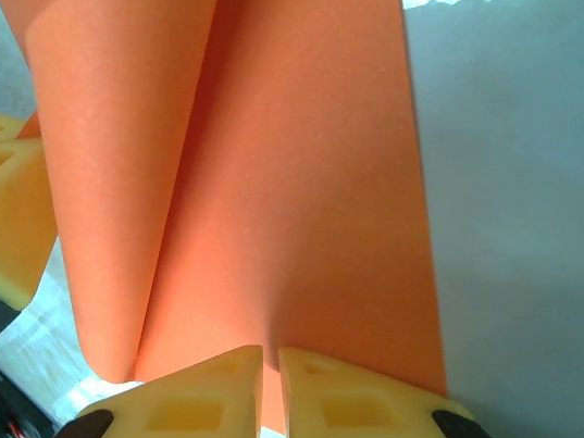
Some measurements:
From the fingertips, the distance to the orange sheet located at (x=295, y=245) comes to 3.4cm.
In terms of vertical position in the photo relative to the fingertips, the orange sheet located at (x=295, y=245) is further up.
